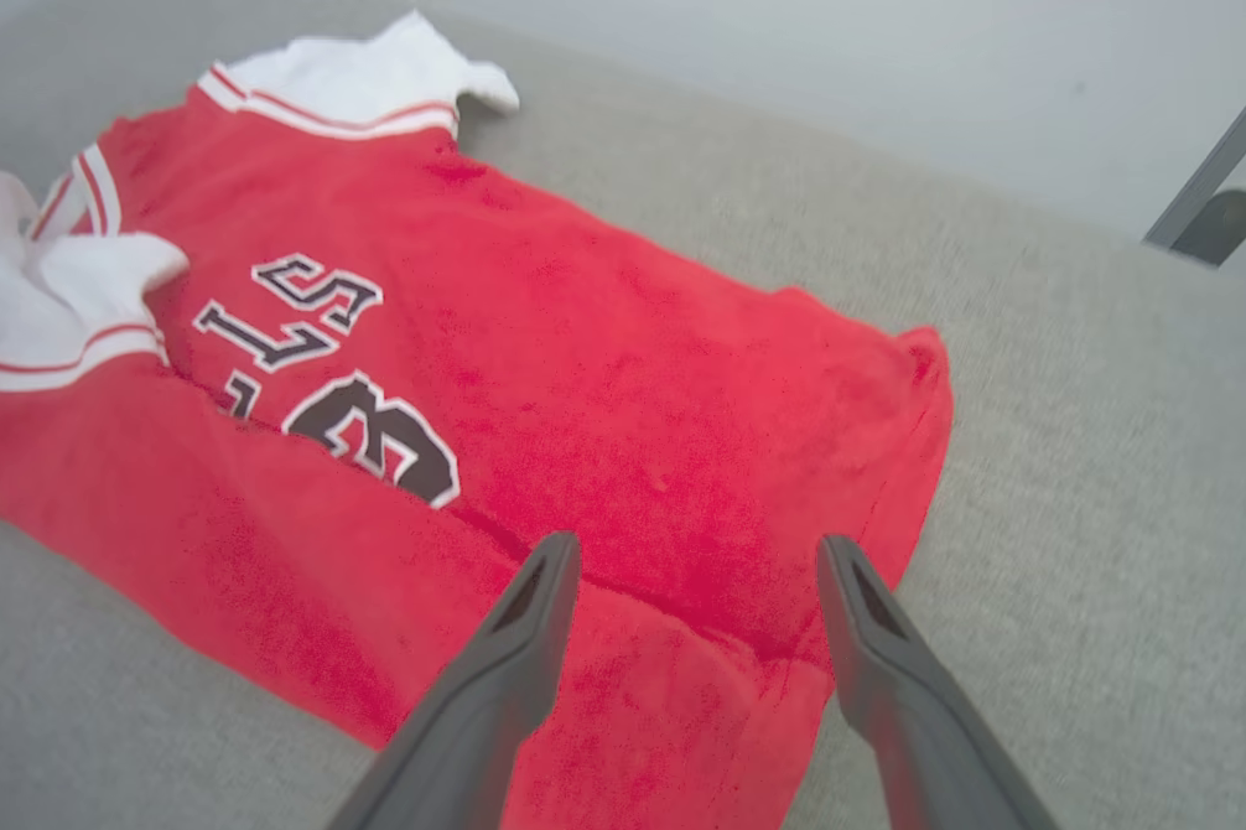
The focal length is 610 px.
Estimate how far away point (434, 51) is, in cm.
34.0
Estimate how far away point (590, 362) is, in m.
0.24
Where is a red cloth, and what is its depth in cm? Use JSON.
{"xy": [642, 447], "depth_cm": 21.8}
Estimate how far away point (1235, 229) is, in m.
0.52
